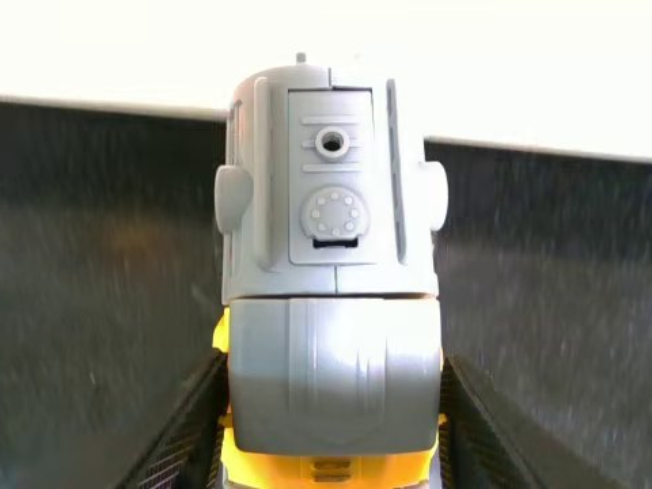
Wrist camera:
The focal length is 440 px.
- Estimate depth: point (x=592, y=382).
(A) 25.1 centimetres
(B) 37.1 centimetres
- A
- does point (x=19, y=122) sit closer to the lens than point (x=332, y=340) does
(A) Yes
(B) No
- B
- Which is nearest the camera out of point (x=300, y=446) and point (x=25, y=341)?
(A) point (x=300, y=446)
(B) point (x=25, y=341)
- A
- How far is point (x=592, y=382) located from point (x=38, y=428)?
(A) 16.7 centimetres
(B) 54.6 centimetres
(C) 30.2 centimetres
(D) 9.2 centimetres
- C
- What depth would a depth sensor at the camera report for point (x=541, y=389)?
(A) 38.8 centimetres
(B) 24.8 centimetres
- B
